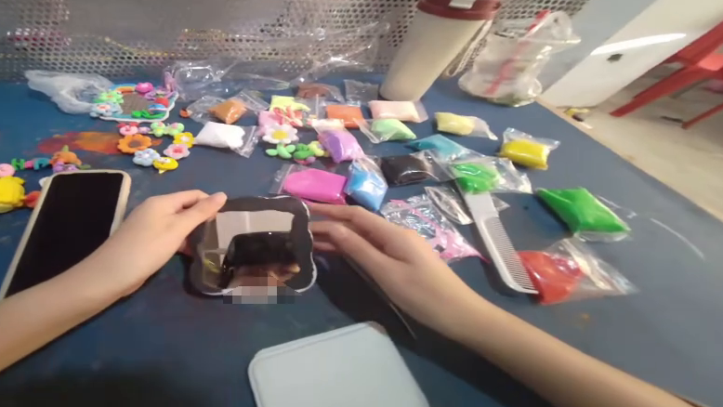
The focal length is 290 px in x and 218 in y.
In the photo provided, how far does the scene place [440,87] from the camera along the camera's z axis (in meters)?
0.58

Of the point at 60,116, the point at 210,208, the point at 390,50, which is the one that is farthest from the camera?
the point at 390,50

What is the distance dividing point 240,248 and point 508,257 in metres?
0.35

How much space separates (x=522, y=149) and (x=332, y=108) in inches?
9.91

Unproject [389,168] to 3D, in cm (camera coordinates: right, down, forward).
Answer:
(3.1, -5.7, 38.1)

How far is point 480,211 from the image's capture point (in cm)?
38.2

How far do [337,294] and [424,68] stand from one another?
16.11 inches

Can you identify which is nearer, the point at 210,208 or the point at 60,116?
the point at 210,208

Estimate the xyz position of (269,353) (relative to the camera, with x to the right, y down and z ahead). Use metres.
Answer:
(-0.068, 0.141, 0.235)

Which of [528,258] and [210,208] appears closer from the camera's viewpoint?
[210,208]

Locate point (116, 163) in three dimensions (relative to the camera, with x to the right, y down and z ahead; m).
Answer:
(-0.274, -0.052, 0.269)

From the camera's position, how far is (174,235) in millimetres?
201

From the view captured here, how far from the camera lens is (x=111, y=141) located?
286mm

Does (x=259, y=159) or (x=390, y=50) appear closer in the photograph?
(x=259, y=159)

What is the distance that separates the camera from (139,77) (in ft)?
1.24

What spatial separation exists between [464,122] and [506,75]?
0.538 ft

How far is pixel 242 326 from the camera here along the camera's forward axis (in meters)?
0.24

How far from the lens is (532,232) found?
0.39m

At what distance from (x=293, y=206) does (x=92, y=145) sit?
0.920 feet

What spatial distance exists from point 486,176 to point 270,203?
259mm

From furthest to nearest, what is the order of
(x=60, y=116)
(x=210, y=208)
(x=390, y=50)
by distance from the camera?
(x=390, y=50) > (x=60, y=116) > (x=210, y=208)

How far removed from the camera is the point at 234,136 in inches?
13.06

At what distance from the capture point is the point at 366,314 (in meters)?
0.29
